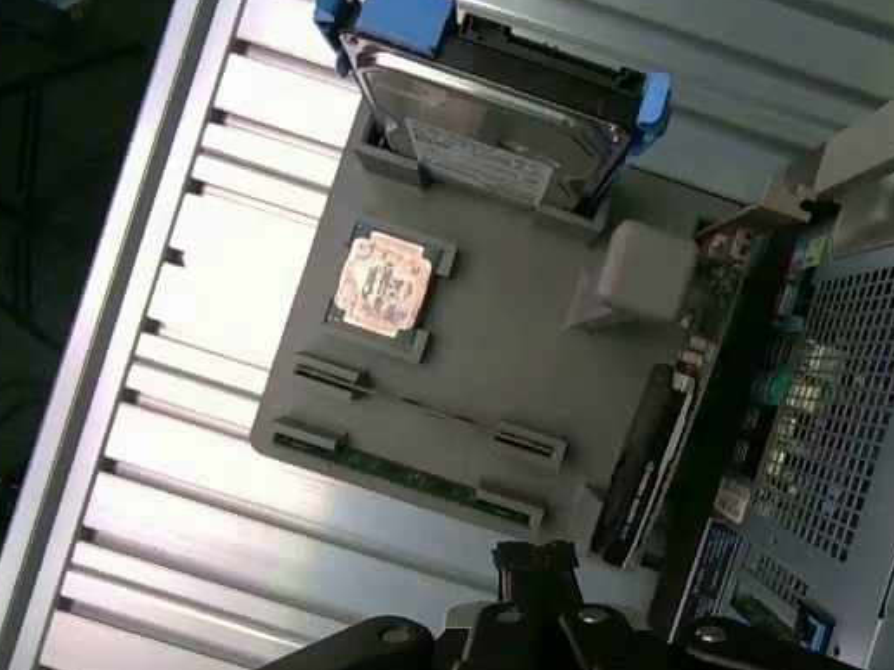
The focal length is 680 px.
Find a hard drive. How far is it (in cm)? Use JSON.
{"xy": [503, 115], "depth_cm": 23.0}
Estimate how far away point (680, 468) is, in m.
0.372
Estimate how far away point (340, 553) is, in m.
0.371
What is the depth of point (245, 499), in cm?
37.1
